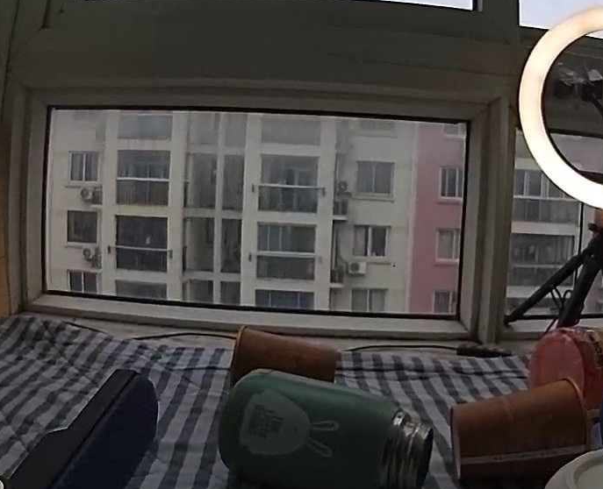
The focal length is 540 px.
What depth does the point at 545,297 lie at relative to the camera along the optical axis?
709 mm

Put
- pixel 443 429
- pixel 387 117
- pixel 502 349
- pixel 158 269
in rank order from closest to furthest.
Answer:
pixel 443 429 < pixel 502 349 < pixel 387 117 < pixel 158 269

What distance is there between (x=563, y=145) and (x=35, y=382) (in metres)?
0.691

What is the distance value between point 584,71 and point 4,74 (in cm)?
83.2

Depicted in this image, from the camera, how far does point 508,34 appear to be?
667 millimetres

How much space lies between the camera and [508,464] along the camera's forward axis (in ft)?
1.002

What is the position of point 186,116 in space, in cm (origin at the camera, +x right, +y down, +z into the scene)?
(-17.0, -18.3, 75.8)

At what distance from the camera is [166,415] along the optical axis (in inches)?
16.79

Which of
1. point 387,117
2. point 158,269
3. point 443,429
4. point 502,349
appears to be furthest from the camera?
point 158,269

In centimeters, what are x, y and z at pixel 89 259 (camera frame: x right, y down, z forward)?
(-32.9, 2.6, 79.3)

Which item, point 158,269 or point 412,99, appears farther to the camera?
point 158,269

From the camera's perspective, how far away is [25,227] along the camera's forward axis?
73.9 centimetres

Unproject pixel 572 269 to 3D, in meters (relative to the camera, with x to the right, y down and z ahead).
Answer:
(0.355, 0.036, 0.648)

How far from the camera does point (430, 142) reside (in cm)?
74.7

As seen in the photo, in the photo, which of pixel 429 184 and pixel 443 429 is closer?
pixel 443 429

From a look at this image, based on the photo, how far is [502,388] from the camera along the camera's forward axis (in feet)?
1.643

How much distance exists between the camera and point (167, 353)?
576 mm

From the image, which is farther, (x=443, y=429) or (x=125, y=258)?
(x=125, y=258)

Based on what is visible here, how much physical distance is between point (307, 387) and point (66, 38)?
24.83 inches

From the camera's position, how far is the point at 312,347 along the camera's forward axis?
454 millimetres

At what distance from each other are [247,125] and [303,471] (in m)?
0.554

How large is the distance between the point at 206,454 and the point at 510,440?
0.687 feet

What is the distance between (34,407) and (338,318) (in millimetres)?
461
